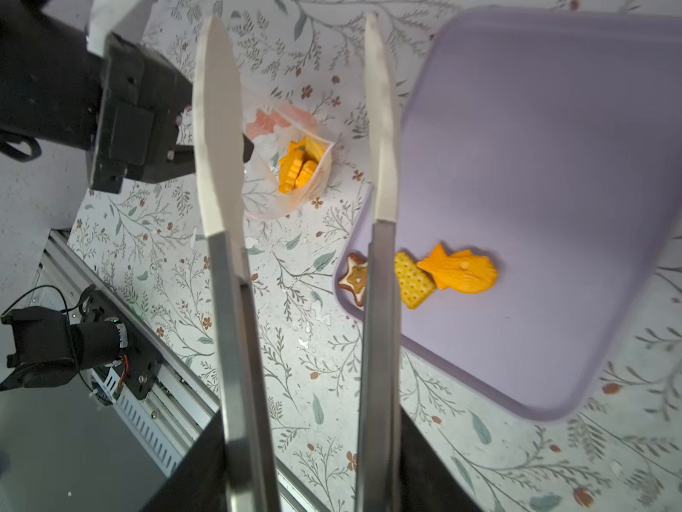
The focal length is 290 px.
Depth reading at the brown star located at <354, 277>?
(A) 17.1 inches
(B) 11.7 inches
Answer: B
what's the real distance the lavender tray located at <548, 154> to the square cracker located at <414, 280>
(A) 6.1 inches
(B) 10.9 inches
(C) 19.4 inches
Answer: A
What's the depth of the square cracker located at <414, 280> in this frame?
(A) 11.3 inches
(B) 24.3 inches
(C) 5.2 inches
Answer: A
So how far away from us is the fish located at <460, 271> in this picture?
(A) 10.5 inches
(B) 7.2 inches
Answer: A
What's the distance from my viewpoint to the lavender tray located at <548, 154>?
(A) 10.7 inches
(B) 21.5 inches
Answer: A
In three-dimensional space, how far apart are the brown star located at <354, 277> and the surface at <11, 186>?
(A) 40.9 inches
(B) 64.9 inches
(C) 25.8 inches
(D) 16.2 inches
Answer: C
